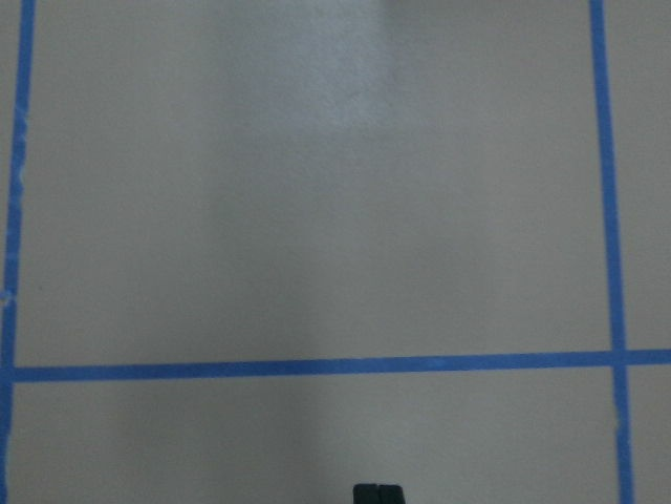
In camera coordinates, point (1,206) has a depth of 12.9 inches.
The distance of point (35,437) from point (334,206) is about 9.7 inches.
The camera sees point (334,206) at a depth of 12.9 inches.
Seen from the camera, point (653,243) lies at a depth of 12.8 inches.
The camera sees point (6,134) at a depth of 13.1 inches.
